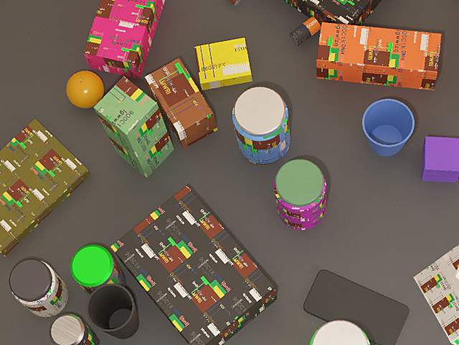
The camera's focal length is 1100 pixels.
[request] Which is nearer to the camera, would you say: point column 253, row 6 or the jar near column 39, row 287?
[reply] jar near column 39, row 287
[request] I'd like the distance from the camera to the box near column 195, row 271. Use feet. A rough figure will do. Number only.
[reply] 6
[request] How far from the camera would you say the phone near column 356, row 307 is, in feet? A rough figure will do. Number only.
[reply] 6
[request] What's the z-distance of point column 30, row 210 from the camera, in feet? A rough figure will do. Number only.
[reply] 6
